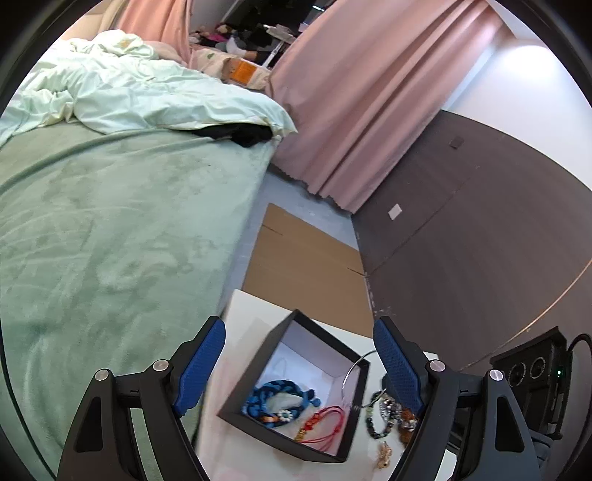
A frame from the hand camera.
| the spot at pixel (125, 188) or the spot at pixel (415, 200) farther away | The spot at pixel (415, 200) |
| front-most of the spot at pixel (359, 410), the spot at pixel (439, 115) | The spot at pixel (359, 410) |
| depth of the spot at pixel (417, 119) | 45 inches |
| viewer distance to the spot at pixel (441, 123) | 44 inches |
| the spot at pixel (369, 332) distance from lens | 39 inches |
